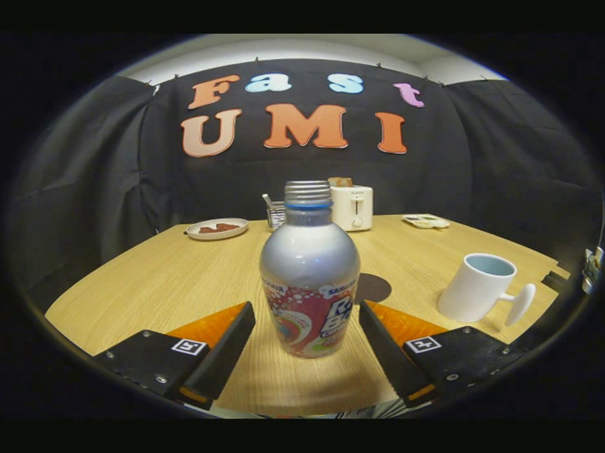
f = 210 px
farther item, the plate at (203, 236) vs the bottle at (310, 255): plate
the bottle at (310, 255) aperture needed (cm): 6
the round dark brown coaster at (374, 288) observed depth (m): 0.24
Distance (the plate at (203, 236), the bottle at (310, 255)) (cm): 44
